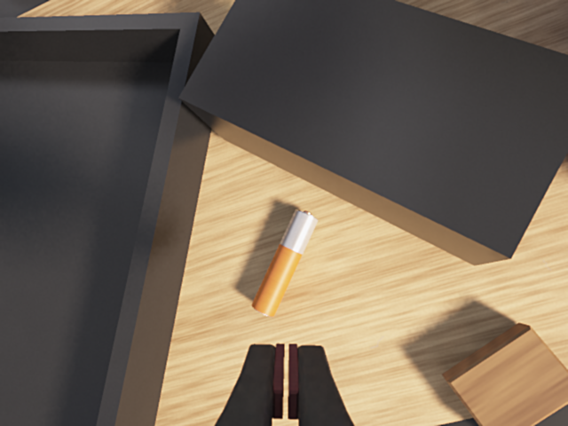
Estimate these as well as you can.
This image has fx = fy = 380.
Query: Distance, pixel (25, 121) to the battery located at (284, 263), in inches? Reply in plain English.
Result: Taking depth into account, pixel (25, 121) and the battery located at (284, 263) are 6.7 inches apart.
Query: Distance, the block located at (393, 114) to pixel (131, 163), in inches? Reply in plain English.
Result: Taking depth into account, the block located at (393, 114) and pixel (131, 163) are 5.1 inches apart.
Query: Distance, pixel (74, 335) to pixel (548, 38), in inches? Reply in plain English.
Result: Taking depth into account, pixel (74, 335) and pixel (548, 38) are 9.6 inches apart.
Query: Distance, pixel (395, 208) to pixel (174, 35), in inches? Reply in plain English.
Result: Taking depth into account, pixel (395, 208) and pixel (174, 35) are 4.9 inches apart.
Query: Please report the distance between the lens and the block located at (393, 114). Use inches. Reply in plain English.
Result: Seen from the camera, the block located at (393, 114) lies at a depth of 4.7 inches.
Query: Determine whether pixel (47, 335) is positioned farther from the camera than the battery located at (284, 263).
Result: Yes.
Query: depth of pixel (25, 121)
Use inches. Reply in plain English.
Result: In this image, the depth of pixel (25, 121) is roughly 8.3 inches.
